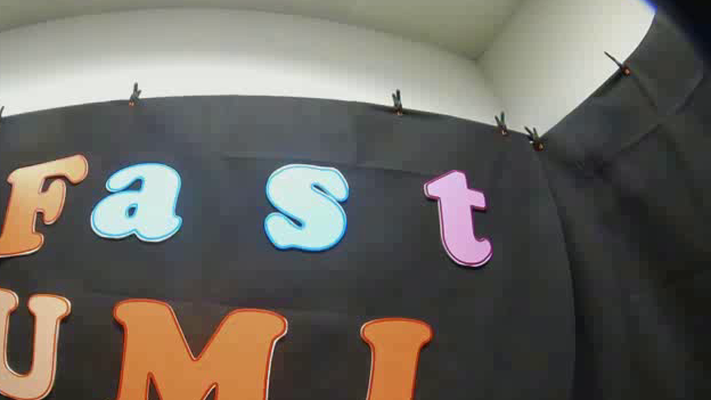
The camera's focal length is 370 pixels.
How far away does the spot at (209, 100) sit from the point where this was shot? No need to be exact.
1086 millimeters
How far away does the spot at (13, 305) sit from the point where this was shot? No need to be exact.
580 millimeters
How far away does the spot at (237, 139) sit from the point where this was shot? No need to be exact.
1000 millimeters
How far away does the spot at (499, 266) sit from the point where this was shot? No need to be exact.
953 millimeters
